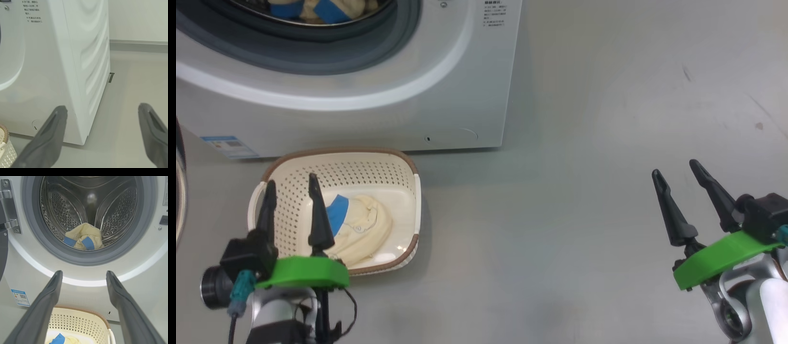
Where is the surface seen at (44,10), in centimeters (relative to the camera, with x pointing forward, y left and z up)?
(32.2, 6.5, 12.5)

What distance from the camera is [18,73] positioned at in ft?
1.48

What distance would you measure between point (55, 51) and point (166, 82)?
0.61 m

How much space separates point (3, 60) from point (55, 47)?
0.17 meters

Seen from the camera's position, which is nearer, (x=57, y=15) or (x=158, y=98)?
(x=57, y=15)

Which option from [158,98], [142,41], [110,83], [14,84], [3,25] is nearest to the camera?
[3,25]

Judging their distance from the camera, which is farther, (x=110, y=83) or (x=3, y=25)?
(x=110, y=83)

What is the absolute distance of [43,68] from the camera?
0.41m

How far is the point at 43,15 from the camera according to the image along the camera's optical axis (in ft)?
1.08

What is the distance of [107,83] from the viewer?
83.9 cm

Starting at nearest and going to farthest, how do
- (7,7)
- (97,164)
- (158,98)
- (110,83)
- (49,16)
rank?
(49,16)
(7,7)
(97,164)
(158,98)
(110,83)

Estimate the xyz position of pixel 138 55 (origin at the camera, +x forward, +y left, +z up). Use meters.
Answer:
(0.976, -0.309, 0.154)

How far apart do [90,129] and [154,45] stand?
68.0cm

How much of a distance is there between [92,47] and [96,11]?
109 millimetres

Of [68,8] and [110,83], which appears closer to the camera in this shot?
[68,8]

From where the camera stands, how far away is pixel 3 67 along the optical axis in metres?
0.48

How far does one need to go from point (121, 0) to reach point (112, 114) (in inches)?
21.38

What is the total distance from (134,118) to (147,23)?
503 mm

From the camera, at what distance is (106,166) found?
55.3cm

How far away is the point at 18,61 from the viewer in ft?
1.45

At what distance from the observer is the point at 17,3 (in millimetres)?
334

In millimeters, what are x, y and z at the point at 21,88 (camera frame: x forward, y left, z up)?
(485, 157, -13)

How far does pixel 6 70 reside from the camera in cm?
48.4
